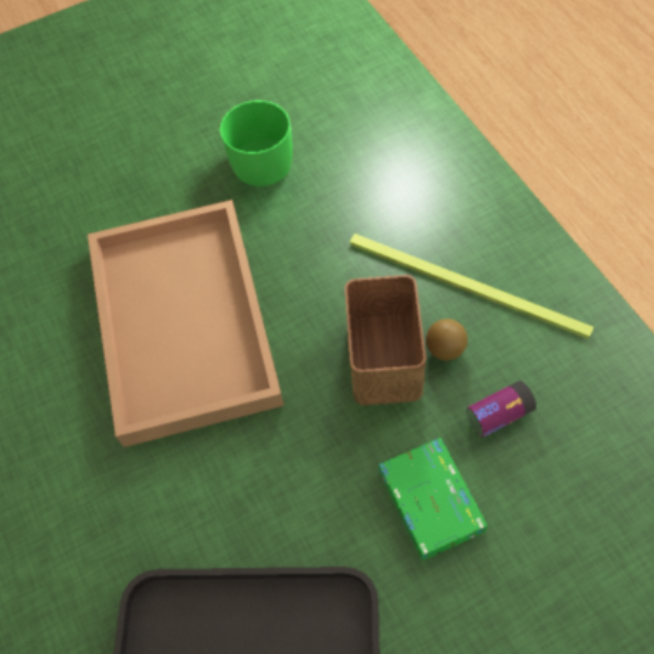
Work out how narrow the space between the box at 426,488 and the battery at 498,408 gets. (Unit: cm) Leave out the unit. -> 3.8
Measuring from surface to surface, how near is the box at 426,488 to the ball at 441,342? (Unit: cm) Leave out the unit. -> 8.6
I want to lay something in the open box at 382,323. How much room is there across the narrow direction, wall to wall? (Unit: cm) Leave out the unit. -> 6.7
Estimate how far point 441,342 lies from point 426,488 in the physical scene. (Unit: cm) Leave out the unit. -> 14.9
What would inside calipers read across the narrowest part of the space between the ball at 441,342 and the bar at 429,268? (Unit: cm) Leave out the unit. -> 5.6
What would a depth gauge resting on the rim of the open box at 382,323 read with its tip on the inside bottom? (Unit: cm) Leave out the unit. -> 7.4
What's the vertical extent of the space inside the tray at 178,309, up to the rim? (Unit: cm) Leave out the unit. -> 2.0
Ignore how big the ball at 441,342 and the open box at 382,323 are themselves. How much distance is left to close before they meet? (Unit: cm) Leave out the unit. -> 0.7
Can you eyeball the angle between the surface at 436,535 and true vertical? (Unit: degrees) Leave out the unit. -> 90
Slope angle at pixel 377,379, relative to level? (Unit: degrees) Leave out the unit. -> 90
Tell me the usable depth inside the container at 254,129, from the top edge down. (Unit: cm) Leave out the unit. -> 5.8
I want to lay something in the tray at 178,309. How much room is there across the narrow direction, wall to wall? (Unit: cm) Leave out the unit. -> 14.8
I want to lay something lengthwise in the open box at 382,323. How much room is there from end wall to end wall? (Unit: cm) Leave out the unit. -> 10.0
